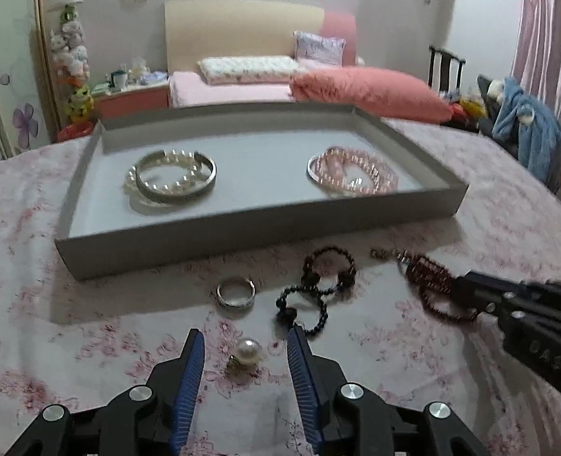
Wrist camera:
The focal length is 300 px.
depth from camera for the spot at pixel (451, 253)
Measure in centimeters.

21.2 centimeters

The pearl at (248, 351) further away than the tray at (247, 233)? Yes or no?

no

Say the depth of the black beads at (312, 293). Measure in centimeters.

16.2 centimeters

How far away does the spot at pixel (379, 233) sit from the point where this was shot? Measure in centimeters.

21.7 centimeters

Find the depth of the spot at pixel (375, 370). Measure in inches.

5.2 inches

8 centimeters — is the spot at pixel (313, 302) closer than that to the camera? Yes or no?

no

